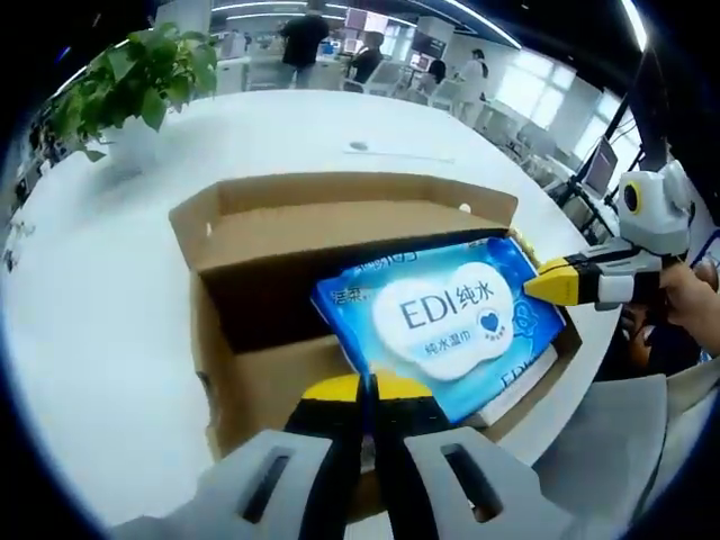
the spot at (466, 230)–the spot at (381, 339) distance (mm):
131
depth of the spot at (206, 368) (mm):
92
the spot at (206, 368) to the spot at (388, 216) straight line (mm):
200
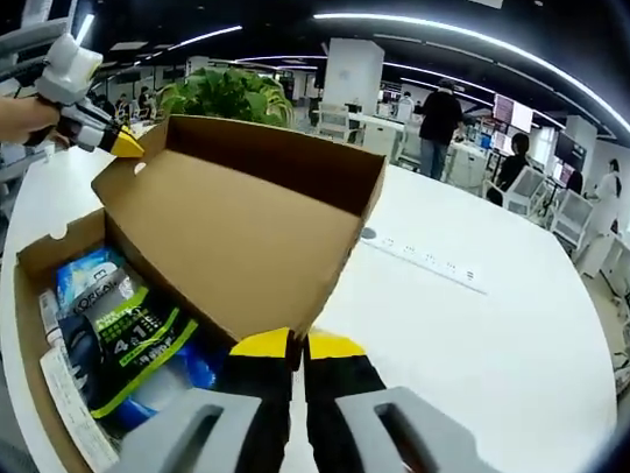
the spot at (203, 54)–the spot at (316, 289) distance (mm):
7243
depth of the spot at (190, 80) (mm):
434
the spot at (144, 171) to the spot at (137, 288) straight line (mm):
161
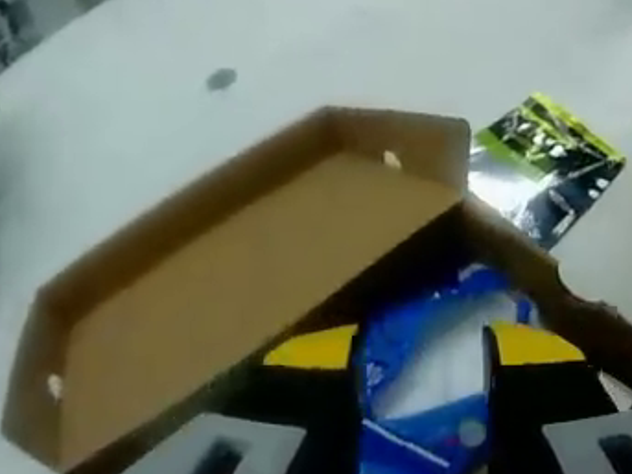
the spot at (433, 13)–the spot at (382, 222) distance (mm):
380
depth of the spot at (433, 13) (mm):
435
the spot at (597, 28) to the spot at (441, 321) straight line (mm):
483
